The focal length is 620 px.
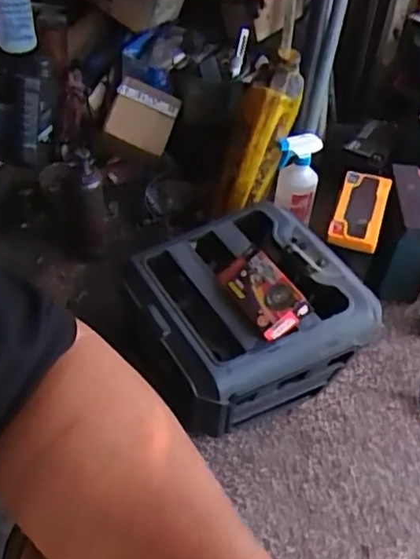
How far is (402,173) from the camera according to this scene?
109.6 centimetres

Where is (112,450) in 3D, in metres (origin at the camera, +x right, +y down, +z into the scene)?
(-0.045, 0.079, 0.283)

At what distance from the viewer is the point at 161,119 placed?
1.25m

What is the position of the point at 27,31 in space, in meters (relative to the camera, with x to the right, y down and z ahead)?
(-0.338, -0.457, 1.172)

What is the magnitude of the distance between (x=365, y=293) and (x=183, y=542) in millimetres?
679

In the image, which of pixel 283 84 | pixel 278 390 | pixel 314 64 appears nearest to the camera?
pixel 278 390

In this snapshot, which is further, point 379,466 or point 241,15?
point 241,15

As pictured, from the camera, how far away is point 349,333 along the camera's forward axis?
2.800 ft

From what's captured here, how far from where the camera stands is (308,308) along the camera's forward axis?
83.8 cm

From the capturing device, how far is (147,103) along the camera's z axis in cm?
124.2

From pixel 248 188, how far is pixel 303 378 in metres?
0.39

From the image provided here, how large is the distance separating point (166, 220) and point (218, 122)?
0.674ft

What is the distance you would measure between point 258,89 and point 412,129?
37.5 cm

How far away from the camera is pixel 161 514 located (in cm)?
26.2

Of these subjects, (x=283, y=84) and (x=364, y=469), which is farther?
(x=283, y=84)

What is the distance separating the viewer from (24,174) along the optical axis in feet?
4.07

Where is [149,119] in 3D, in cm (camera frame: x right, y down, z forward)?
(-12.0, -31.6, 125.8)

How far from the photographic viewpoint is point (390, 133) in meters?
1.29

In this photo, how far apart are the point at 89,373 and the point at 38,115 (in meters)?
1.05

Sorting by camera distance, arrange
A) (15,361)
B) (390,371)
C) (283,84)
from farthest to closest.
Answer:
(283,84) → (390,371) → (15,361)

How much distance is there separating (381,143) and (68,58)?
0.66m

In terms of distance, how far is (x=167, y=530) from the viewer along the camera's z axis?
0.840 feet

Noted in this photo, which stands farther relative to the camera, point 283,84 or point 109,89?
point 109,89
